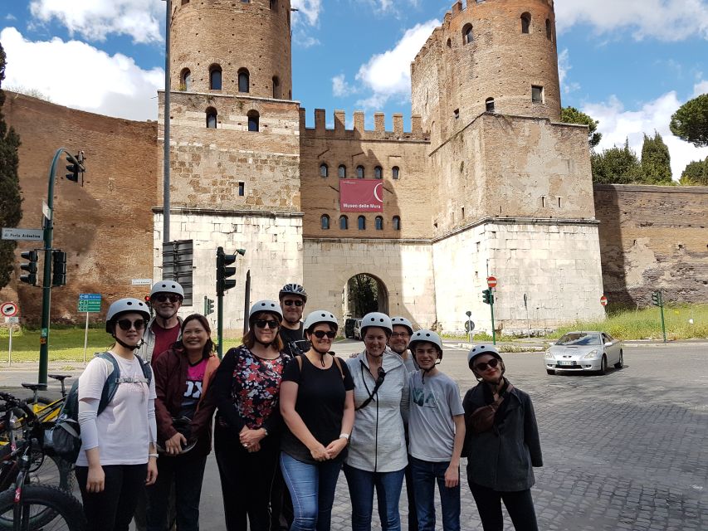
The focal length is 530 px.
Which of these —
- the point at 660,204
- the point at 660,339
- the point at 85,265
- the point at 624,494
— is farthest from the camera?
the point at 660,204

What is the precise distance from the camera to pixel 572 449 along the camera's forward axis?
21.7 ft

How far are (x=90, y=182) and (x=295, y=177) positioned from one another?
1114 centimetres

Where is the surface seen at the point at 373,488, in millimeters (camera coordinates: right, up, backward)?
(125, -1464, -3498)

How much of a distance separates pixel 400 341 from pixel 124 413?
2112 mm

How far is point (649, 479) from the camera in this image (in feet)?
17.9

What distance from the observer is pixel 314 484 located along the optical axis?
327 cm

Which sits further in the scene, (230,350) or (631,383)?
(631,383)

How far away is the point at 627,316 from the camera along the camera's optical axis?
2589 cm

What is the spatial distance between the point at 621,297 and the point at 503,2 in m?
17.8

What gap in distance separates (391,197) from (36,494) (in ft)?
93.8

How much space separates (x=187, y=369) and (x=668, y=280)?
35.2 m

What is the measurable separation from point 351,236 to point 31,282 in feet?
68.2

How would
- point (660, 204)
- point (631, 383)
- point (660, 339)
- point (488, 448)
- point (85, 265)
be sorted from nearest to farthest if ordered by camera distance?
point (488, 448), point (631, 383), point (660, 339), point (85, 265), point (660, 204)

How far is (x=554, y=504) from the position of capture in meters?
4.82

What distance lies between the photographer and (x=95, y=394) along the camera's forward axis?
298 cm

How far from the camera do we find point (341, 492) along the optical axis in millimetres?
5332

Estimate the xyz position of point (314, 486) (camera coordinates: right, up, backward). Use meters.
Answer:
(-0.24, -1.36, -3.27)

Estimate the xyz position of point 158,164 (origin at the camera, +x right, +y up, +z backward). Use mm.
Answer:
(-8809, 4535, -23953)

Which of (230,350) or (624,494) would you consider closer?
(230,350)

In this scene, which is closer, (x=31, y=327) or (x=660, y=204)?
(x=31, y=327)

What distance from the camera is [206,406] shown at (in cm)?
346

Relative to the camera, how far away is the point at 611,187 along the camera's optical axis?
32.1 metres
